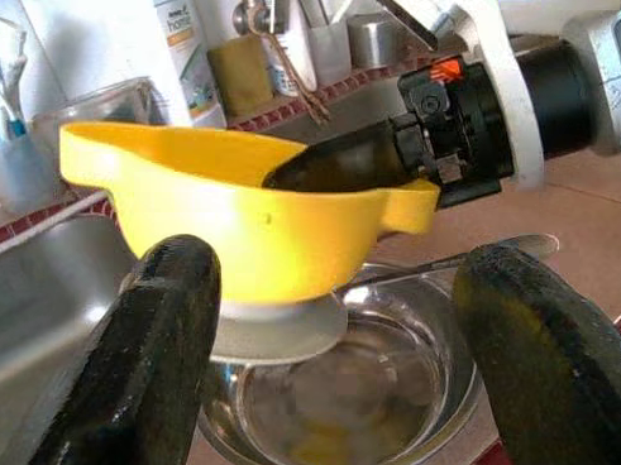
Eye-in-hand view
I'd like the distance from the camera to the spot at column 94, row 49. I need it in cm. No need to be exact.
Depth: 58 centimetres.

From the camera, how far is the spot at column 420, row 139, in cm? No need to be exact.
Approximately 21 centimetres.

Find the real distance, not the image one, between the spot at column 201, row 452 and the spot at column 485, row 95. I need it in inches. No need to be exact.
Somewhere around 8 inches.

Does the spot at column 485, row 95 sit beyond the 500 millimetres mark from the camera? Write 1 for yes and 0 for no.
0

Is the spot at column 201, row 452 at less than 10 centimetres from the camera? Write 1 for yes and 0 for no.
0

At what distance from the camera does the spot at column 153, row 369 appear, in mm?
Roughly 64 millimetres from the viewpoint.

